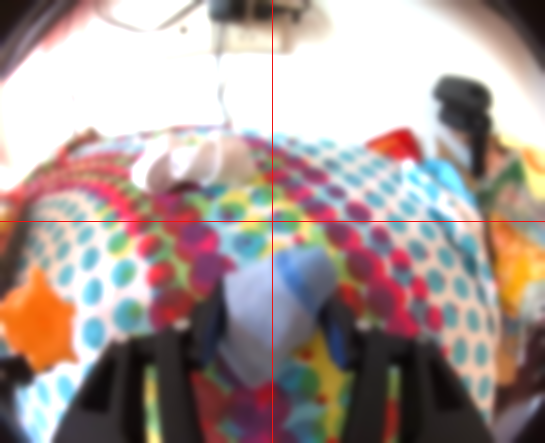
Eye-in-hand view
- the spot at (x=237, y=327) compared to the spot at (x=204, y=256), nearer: spot at (x=237, y=327)
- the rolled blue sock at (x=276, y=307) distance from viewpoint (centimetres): 7.8
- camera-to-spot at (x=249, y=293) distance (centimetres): 8.5
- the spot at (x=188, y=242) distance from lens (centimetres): 14.7
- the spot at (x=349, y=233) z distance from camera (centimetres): 16.0
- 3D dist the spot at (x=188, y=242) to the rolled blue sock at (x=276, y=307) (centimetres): 9.6
